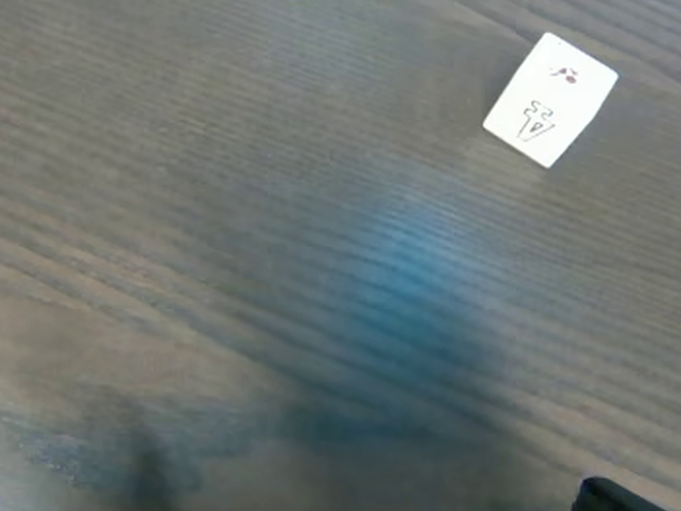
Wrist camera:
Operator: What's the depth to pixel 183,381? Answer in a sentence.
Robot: The distance between the camera and pixel 183,381 comes out to 17.7 cm.
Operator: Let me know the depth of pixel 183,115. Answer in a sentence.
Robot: Relative to the camera, pixel 183,115 sits at a depth of 22.3 cm.
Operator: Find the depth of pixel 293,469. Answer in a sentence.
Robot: Along the camera's viewing axis, pixel 293,469 is 17.3 cm out.
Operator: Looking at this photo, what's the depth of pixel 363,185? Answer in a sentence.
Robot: The distance between the camera and pixel 363,185 comes out to 22.7 cm.
